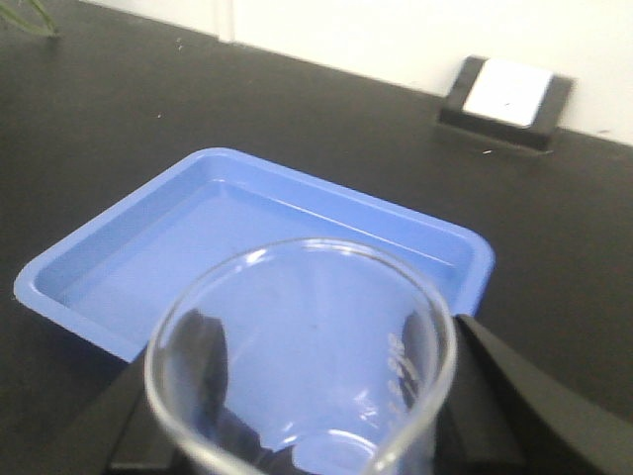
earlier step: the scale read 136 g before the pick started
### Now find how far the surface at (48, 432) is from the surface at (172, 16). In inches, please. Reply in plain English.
The distance separating the surface at (172, 16) and the surface at (48, 432) is roughly 32.3 inches.

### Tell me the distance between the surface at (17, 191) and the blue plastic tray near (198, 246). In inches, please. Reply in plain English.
Going straight from the surface at (17, 191) to the blue plastic tray near (198, 246) covers 8.5 inches.

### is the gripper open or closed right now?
partly open, around a clear round object

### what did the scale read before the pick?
136 g

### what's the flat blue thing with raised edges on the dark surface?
it's a shallow blue tray.

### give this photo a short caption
clear round object above a blue tray

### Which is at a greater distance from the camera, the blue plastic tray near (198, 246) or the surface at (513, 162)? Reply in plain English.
Checking the blue plastic tray near (198, 246) against the surface at (513, 162), the farther from the camera turns out to be the surface at (513, 162).

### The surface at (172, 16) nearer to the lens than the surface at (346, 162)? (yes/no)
No.

